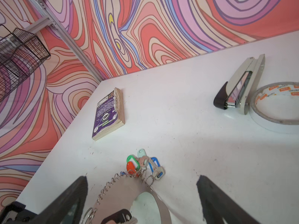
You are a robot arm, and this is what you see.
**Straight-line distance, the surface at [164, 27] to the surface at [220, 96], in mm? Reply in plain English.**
The actual distance between the surface at [164, 27] and the surface at [220, 96] is close to 339 millimetres.

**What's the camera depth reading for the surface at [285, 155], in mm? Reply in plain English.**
From the viewpoint of this photo, the surface at [285, 155] is 210 millimetres away.

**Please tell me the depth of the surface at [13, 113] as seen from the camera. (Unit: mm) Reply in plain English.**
From the lens, the surface at [13, 113] is about 491 millimetres away.

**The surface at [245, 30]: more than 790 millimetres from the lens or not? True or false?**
False.

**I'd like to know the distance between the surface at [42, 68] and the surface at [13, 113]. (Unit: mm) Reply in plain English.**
The distance separating the surface at [42, 68] and the surface at [13, 113] is roughly 225 millimetres.

